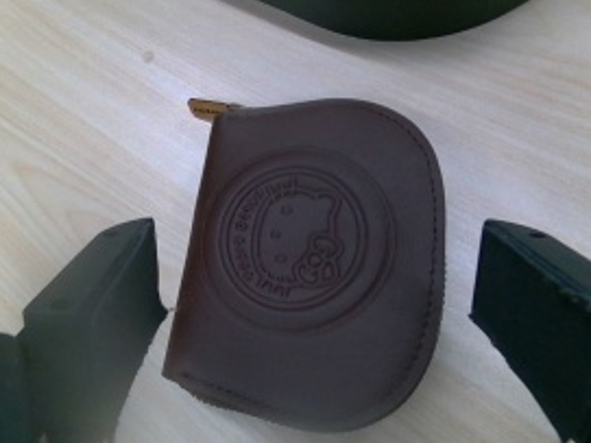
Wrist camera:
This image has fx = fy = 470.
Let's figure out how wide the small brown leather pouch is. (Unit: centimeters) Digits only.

8.3

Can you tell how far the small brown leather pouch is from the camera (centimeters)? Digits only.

14.6

